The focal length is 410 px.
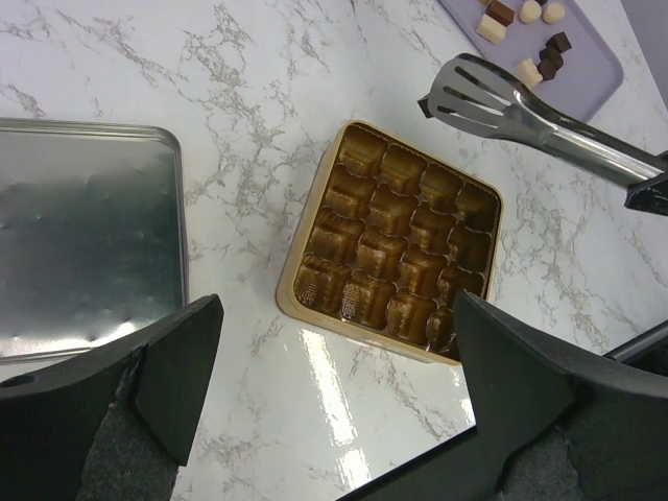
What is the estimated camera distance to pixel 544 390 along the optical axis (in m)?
0.08

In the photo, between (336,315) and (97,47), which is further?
(97,47)

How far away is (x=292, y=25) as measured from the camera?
43.5 centimetres

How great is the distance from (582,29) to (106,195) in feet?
2.25

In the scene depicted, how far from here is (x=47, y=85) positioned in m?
0.34

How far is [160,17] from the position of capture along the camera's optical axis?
0.38 meters

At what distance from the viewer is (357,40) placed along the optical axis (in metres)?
0.46

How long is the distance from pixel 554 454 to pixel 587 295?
500 mm

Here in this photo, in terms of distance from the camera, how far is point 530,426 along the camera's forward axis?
0.290ft

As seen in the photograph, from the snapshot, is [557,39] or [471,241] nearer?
[471,241]

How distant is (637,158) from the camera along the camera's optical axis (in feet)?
0.83

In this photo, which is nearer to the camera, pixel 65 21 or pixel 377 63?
pixel 65 21

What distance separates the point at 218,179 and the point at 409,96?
242 mm

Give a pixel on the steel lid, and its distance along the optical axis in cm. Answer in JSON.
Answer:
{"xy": [89, 252], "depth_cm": 32.0}

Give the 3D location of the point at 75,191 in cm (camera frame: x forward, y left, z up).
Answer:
(32.7, 21.3, 4.9)

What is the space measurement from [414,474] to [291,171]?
30.7cm

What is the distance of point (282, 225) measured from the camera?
0.38 m

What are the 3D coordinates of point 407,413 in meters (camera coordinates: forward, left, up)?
(0.388, -0.065, -0.154)
